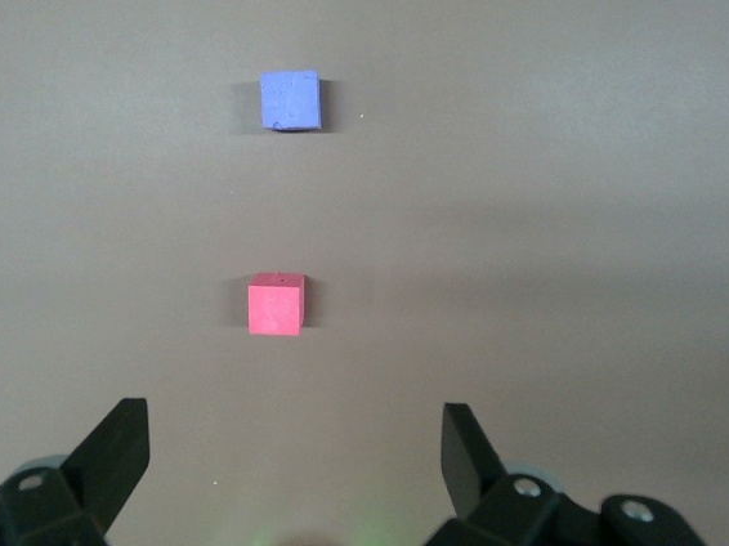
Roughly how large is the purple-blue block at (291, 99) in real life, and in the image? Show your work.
Physical span ≈ 6.2 cm
Opposite edges: (262, 101), (320, 99)
Apparent span = √((320 - 262)² + (101 - 99)²) = 58 px
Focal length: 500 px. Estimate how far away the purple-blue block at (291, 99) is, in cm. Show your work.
Distance = focal length × physical span / apparent span = 500 × 6.2 / 58 = 53.4 cm
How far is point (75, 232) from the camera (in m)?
0.630
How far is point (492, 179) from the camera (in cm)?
60.0
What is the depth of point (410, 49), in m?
0.577
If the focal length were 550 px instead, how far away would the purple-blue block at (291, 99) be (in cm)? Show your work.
Distance = focal length × physical span / apparent span = 550 × 6.2 / 58 = 58.8 cm
